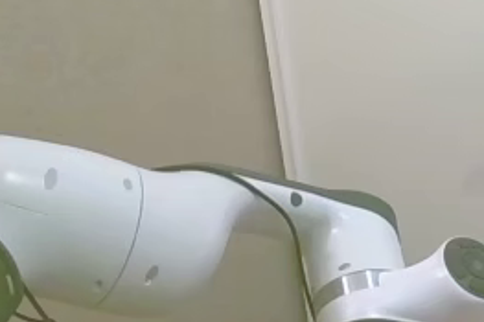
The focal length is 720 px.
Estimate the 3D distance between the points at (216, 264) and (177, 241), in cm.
3.9
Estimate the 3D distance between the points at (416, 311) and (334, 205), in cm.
13.1
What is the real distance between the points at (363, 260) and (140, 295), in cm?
23.6
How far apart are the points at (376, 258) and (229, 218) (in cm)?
17.2
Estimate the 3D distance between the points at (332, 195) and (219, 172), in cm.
13.5
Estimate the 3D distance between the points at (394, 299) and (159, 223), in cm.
23.8
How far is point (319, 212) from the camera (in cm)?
67.6
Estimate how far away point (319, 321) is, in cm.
66.1
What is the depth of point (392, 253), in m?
0.686
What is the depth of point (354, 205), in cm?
69.7
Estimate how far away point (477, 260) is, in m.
0.653
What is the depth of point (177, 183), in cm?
52.1
